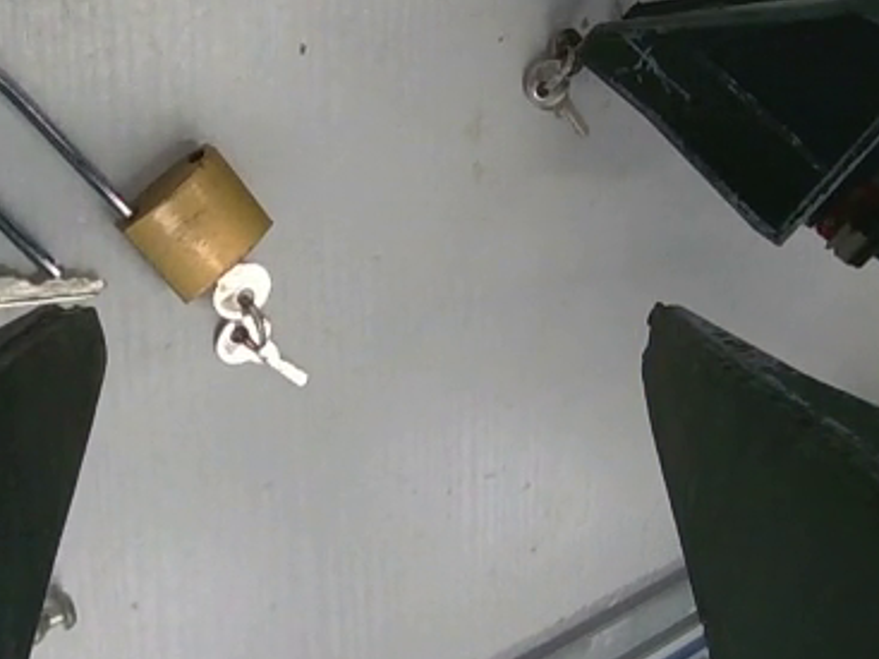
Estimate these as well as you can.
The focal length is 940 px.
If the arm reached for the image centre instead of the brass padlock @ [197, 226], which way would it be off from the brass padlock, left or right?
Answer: right
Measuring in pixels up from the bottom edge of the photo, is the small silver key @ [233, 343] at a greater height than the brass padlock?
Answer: no
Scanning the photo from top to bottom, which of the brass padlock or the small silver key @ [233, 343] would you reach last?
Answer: the small silver key
